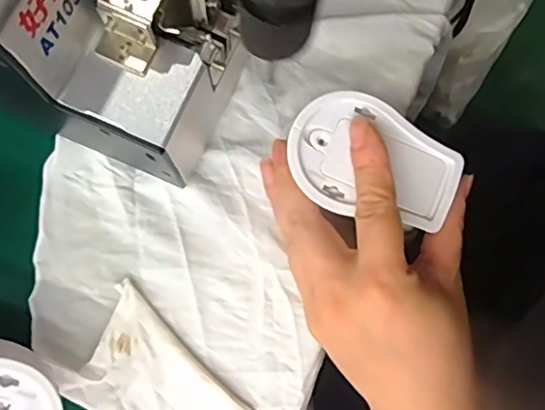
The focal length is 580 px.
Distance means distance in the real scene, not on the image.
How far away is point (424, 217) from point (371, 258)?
4.6 centimetres

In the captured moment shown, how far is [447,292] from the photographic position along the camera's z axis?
28.8 cm

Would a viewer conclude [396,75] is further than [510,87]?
No

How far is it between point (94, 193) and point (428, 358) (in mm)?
207

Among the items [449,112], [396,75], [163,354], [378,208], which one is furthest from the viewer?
[449,112]

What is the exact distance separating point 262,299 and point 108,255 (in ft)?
0.300

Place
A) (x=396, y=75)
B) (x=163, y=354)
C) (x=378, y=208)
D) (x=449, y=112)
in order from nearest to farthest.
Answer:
(x=378, y=208), (x=163, y=354), (x=396, y=75), (x=449, y=112)

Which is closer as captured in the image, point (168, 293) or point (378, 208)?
point (378, 208)

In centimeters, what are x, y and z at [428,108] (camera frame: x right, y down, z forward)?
(28.7, -17.7, 106.7)

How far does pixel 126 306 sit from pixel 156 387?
1.85 inches

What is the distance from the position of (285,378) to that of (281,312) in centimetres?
3.6

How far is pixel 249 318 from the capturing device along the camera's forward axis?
330 mm

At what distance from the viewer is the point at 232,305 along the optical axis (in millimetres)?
331

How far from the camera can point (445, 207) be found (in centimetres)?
30.0

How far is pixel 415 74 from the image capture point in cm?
35.9

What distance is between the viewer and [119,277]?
13.03 inches

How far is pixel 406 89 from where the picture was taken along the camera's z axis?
35.8 centimetres

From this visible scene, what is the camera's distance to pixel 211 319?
0.328 meters

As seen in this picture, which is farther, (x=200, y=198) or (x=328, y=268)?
(x=200, y=198)

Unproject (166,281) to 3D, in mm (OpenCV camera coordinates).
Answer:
(-60, 44, 332)

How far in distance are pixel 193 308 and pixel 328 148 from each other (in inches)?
4.64

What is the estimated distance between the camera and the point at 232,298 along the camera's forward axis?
332 mm

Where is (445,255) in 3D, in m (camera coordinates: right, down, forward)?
(0.089, 0.026, 0.296)
